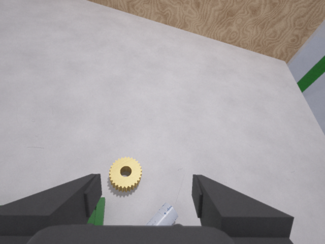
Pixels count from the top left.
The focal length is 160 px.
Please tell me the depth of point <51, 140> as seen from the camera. 231 millimeters
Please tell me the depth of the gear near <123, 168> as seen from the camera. 212 millimeters
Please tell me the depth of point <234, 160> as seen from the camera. 268 millimeters
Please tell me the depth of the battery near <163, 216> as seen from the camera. 179 millimeters
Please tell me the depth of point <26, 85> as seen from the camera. 285 millimeters
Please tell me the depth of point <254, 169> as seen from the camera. 264 millimeters
